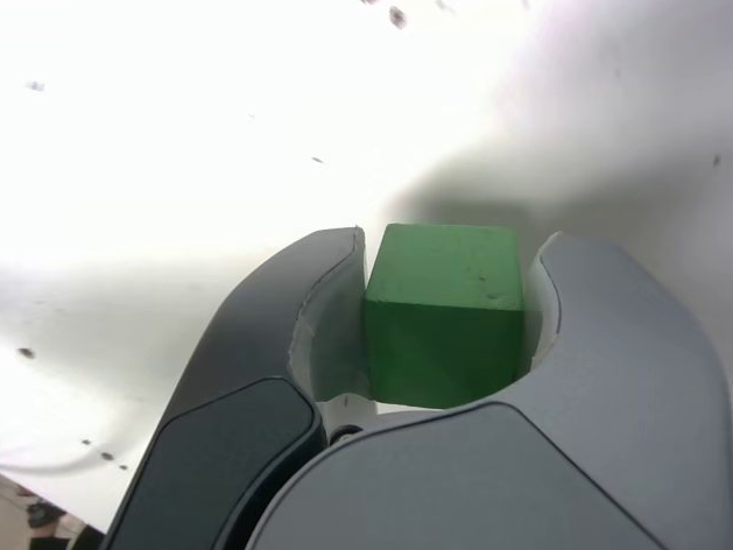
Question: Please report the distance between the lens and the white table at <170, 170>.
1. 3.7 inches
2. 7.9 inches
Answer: 2

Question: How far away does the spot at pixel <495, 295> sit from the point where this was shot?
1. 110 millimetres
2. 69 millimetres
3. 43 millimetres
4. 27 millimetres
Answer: 1

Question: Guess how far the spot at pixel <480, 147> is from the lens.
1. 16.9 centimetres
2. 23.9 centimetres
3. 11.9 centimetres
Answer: 1

